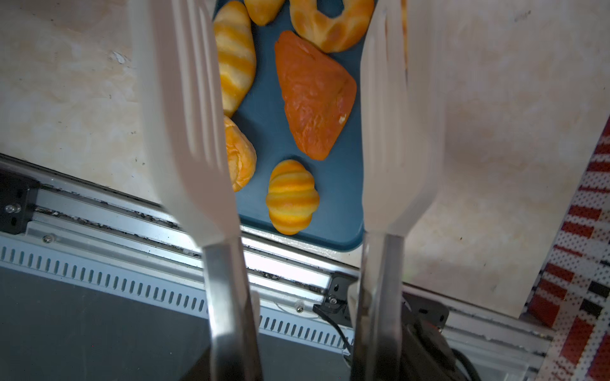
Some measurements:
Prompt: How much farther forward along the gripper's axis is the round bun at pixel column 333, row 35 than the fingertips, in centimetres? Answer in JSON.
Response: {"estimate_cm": 24.2}

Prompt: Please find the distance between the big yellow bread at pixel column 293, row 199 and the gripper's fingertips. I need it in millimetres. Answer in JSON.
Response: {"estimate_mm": 169}

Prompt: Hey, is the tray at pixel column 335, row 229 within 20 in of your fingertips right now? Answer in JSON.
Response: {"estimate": true}

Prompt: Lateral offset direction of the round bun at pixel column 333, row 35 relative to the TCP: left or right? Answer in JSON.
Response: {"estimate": "right"}

